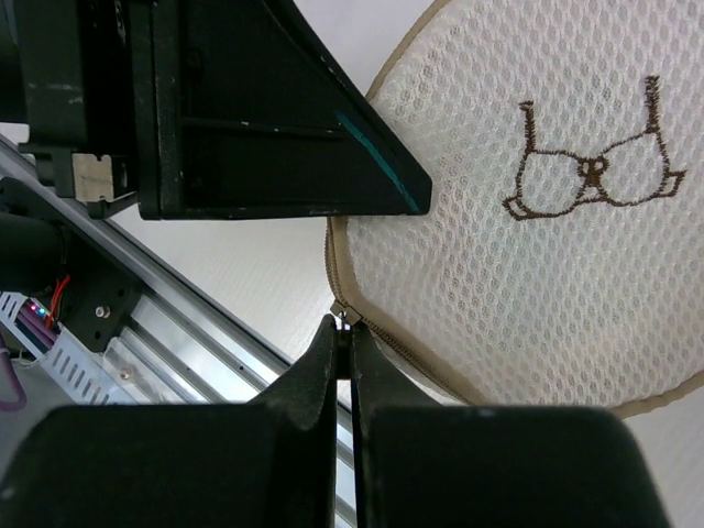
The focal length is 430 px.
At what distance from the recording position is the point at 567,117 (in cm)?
13.1

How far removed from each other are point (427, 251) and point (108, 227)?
32.8cm

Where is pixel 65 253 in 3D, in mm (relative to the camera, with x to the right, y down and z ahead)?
(-238, -10, 355)

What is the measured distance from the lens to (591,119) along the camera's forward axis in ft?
0.429

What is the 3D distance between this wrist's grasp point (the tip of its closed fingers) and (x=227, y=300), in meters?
0.192

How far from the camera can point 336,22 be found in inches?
12.33

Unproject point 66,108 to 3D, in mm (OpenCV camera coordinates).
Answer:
(-56, -31, 84)

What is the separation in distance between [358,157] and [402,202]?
0.020 m

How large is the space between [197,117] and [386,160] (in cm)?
5.6

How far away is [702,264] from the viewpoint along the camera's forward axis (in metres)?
0.135

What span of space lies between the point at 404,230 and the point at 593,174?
0.202 ft

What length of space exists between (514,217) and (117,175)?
0.113 metres

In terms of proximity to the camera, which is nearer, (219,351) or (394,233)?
(394,233)

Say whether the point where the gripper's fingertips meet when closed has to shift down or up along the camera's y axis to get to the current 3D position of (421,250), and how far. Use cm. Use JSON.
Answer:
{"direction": "up", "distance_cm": 2.6}

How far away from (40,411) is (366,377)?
40.1 cm

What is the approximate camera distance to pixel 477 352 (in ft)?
0.471

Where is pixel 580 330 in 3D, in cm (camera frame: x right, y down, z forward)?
(7.7, 2.2, 14.3)

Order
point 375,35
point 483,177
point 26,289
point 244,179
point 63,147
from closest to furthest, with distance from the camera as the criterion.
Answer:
point 63,147, point 244,179, point 483,177, point 375,35, point 26,289

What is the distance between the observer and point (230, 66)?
11.0 centimetres

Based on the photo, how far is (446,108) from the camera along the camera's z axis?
0.442ft

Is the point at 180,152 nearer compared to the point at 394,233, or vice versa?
the point at 180,152

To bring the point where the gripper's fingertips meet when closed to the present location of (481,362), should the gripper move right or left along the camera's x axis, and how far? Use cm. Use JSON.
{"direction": "right", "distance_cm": 4.6}

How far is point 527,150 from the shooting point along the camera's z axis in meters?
0.134

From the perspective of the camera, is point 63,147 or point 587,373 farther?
point 587,373

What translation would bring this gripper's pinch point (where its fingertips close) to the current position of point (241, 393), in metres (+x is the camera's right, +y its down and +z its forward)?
(-0.076, 0.071, 0.158)

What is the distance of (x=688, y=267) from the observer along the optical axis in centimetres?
13.6

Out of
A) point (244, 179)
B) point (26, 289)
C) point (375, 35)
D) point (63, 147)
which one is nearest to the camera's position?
point (63, 147)
